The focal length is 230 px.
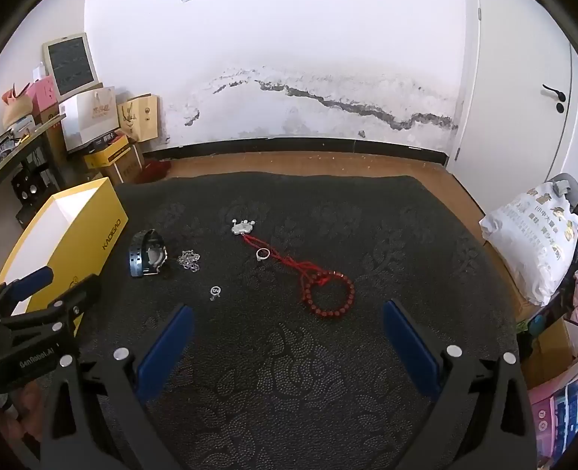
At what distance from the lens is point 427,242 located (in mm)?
335

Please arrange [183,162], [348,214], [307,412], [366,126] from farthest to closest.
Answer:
[183,162] → [366,126] → [348,214] → [307,412]

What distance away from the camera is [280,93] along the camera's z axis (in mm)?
1302

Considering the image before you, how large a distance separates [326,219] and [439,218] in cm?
23.3

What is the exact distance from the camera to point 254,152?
5.220 ft

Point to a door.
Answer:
[530,88]

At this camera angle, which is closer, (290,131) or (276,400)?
(276,400)

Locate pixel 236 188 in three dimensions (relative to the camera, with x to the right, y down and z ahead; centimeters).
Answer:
(-10.6, -9.4, 45.0)

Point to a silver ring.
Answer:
[263, 253]

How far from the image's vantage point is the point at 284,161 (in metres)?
1.477

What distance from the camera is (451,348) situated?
6.4 cm

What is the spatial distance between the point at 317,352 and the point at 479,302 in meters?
0.256

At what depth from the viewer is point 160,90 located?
121.6 centimetres

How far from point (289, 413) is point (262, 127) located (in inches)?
63.29

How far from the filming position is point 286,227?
0.364m

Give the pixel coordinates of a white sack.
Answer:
(530, 238)

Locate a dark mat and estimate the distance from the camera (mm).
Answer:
(287,369), 211 mm

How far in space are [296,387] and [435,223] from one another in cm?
36.4

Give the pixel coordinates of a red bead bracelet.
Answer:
[331, 296]

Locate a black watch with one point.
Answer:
(147,252)

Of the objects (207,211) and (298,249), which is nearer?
(298,249)

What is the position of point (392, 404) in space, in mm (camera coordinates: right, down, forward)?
(107, 175, 171)

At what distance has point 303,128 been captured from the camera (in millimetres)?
1469
